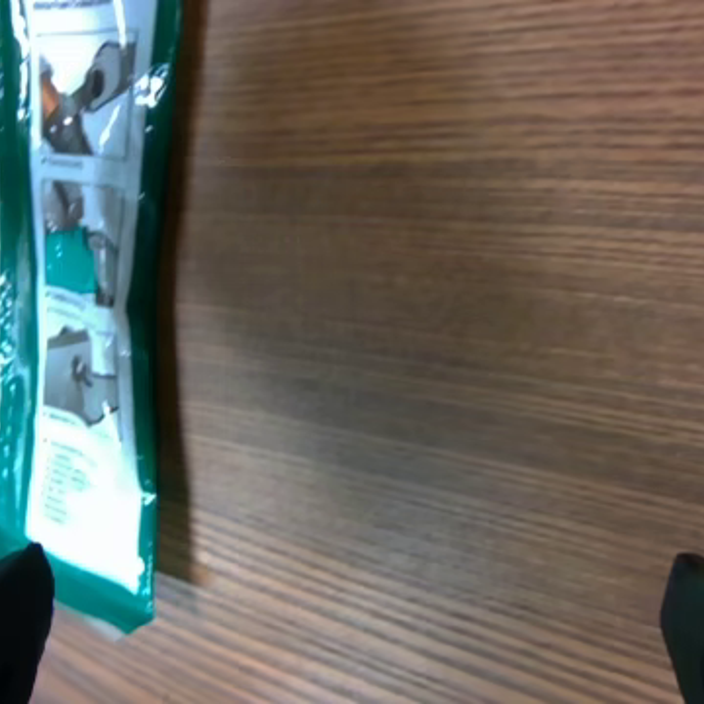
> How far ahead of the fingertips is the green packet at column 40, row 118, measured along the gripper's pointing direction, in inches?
6
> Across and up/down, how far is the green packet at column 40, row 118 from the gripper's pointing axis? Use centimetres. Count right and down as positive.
[-11, -5]
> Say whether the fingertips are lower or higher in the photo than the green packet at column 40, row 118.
lower
